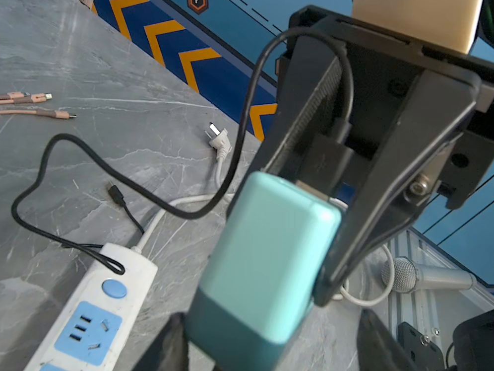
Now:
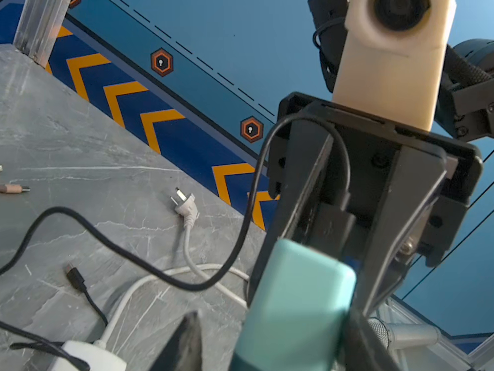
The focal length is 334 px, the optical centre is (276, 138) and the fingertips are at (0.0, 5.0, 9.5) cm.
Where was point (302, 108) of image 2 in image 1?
[314, 24]
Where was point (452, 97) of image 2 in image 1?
out of view
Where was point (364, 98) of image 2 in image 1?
[387, 11]
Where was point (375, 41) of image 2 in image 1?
out of view
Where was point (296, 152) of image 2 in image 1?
[295, 74]
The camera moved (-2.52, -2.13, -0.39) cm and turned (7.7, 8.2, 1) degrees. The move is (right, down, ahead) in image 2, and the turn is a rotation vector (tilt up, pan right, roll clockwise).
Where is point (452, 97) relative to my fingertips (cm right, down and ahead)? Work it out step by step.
Same point in image 1: out of view, so can't triangulate
Estimated depth ~ 20.5 cm
Right of the camera = (x - centre x) * depth / focal length = (452 - 276) * 20.5 / 334 = 10.8 cm
Down from the camera = (y - centre y) * depth / focal length = (97 - 138) * 20.5 / 334 = -2.5 cm
From the fingertips = (right, down, depth) - fingertips = (10.8, -2.5, 20.5) - (0.0, 5.0, 9.5) = (10.8, -7.5, 11.0) cm
Between the fingers? no
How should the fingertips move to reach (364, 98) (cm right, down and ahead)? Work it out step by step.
Same point in image 1: (387, 11)
Lens distortion: small, but non-square pixels can throw off triangulation
Estimated depth ~ 16.8 cm
Right of the camera = (x - centre x) * depth / focal length = (364 - 276) * 16.8 / 334 = 4.4 cm
Down from the camera = (y - centre y) * depth / focal length = (98 - 138) * 16.8 / 334 = -2.0 cm
From the fingertips = (right, down, depth) - fingertips = (4.4, -2.0, 16.8) - (0.0, 5.0, 9.5) = (4.4, -7.0, 7.3) cm
Between the fingers? no
